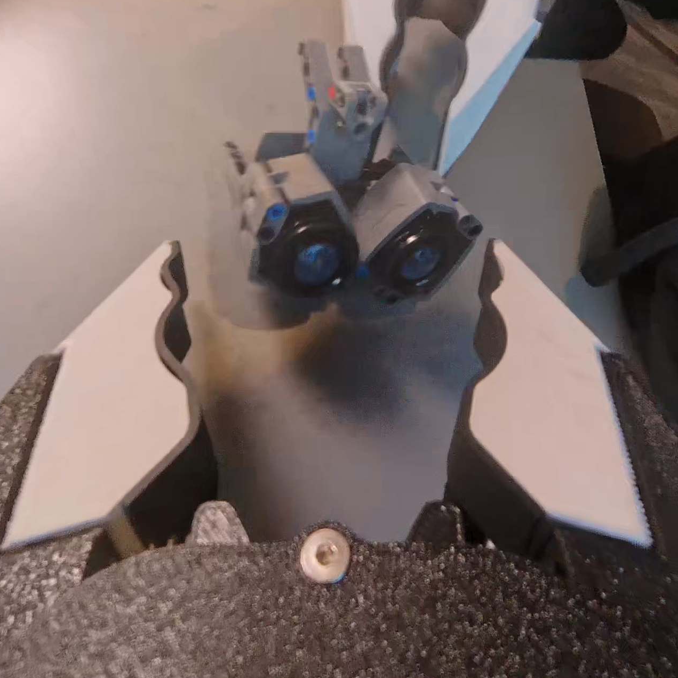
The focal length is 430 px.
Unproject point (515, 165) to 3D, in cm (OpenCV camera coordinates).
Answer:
(10.4, -10.2, 24.0)

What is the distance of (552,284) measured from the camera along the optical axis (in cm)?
22.3

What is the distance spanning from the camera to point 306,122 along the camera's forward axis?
19.8 centimetres

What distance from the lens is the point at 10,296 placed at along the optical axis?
139 millimetres

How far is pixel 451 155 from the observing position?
0.542ft

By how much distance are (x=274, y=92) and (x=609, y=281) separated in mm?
195

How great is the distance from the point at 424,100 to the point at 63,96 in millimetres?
179

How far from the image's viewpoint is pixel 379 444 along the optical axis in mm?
169

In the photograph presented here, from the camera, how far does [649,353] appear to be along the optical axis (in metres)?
0.22

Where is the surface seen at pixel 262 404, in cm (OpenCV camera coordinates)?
(-2.7, 2.2, 15.8)

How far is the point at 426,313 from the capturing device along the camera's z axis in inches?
7.55

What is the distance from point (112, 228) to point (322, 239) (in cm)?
8.3

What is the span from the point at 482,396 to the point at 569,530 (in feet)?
0.08

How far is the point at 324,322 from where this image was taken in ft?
0.57

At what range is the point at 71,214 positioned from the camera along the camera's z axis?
0.15 meters

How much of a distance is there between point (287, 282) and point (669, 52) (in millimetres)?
2803

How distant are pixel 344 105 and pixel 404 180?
0.03m

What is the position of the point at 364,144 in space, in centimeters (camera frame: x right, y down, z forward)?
(0.9, -7.1, 14.7)
